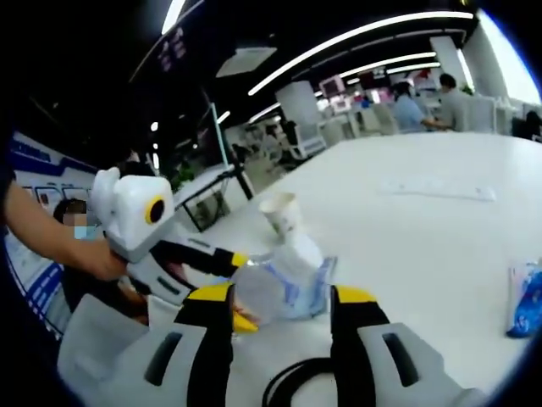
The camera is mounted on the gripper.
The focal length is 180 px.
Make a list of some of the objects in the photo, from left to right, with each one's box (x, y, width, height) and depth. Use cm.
white paper cup: [147, 294, 34, 35]; 27.1 cm
white paper cup: [259, 192, 43, 46]; 30.1 cm
white office chair: [290, 124, 38, 36]; 308.7 cm
computer monitor: [319, 75, 27, 23]; 265.4 cm
white office chair: [319, 118, 27, 29]; 324.5 cm
white office chair: [357, 108, 25, 29]; 412.0 cm
white office chair: [372, 103, 28, 32]; 162.1 cm

